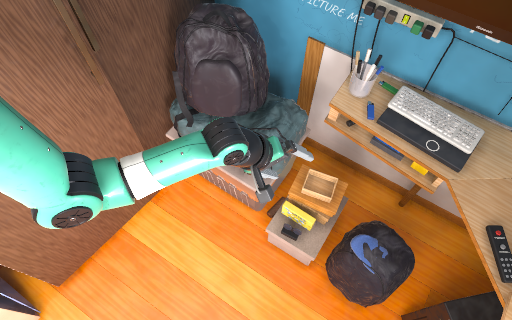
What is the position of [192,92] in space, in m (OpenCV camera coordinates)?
(-0.237, -0.252, 1.350)

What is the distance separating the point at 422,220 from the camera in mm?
1800

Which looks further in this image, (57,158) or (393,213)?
(393,213)

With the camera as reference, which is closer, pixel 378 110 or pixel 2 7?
pixel 2 7

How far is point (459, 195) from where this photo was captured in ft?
3.627

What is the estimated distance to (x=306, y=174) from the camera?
153.8 cm

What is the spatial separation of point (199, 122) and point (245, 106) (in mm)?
200

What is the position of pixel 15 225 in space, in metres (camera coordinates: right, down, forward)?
(-0.790, 0.215, 1.186)

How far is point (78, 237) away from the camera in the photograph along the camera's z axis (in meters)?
1.506

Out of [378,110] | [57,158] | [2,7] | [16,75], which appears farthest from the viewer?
[378,110]

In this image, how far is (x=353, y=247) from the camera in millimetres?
1298

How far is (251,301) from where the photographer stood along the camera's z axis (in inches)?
63.38

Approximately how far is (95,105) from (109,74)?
5.51 inches

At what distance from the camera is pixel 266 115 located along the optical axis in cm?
143.5

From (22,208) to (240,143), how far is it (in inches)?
38.34

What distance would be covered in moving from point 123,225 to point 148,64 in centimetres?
80.4

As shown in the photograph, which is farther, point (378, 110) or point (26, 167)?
point (378, 110)

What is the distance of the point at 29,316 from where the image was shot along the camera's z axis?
4.922 feet

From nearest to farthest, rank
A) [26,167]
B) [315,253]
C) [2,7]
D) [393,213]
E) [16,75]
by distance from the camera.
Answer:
1. [26,167]
2. [2,7]
3. [16,75]
4. [315,253]
5. [393,213]

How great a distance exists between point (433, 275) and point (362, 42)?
111.4 cm

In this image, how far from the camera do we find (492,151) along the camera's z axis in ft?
3.881

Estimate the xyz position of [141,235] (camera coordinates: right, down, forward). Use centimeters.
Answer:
(-55.6, 36.6, 175.4)

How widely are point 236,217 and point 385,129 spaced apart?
0.880 meters
